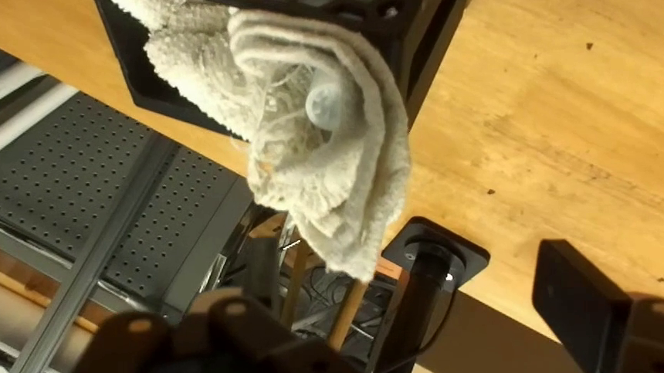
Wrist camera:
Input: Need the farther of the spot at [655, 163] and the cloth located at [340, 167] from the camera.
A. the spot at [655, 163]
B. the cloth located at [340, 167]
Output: A.
